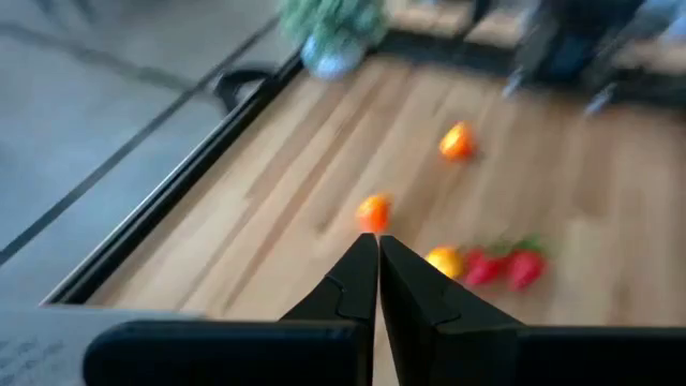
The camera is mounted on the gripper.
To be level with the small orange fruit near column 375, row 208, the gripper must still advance 23 cm.
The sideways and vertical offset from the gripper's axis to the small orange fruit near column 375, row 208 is 2 cm right and 8 cm down.
